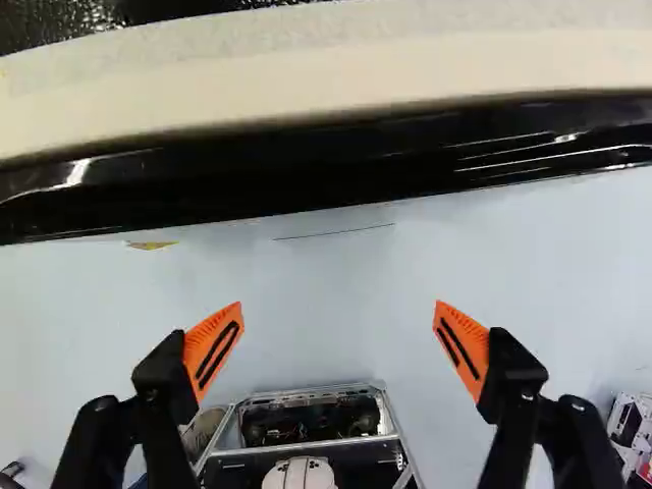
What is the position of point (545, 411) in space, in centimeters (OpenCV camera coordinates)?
(9.2, 6.7, 10.5)

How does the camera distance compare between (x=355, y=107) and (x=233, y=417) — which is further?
(x=233, y=417)

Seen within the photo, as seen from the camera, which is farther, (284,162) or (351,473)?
(351,473)

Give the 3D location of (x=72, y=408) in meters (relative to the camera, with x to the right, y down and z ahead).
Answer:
(-1.045, 0.593, 0.923)

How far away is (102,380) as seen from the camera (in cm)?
91.4

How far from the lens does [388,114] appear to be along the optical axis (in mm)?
124

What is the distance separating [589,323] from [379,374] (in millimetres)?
911

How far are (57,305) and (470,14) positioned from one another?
1.39 m

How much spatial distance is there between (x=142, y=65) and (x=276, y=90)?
68 millimetres

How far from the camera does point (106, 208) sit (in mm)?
132

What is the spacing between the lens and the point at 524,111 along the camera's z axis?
0.421 feet

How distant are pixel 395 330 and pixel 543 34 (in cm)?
93.4

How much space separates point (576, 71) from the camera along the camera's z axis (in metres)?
0.12

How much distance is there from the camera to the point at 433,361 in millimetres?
974

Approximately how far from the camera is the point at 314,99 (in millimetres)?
119

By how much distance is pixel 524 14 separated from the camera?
4.75 inches

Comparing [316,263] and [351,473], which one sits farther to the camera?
[316,263]

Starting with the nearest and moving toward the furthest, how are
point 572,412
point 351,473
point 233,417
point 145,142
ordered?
point 572,412, point 145,142, point 351,473, point 233,417

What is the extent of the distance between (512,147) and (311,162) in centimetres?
11.1

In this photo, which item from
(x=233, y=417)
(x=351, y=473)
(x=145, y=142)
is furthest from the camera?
(x=233, y=417)

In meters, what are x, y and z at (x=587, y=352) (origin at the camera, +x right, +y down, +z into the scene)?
(1.067, 0.404, 1.012)

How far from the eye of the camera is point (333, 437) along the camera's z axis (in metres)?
0.83

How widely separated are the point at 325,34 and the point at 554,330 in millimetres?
1327
